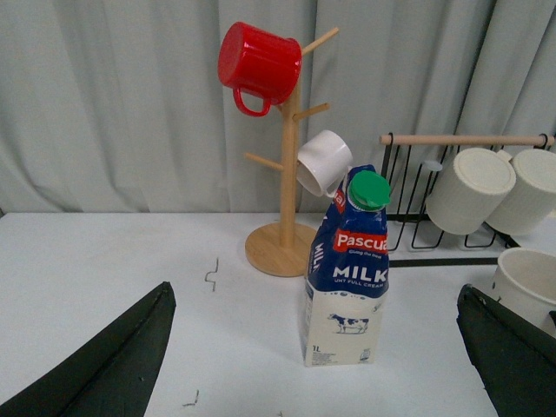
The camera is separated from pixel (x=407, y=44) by 473 mm.
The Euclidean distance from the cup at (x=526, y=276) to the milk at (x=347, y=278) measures 272 mm.
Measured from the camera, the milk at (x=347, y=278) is 295 mm away.
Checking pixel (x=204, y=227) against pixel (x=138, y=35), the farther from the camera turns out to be pixel (x=204, y=227).
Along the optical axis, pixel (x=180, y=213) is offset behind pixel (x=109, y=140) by 94 mm.
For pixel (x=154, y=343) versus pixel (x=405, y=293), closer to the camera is pixel (x=154, y=343).
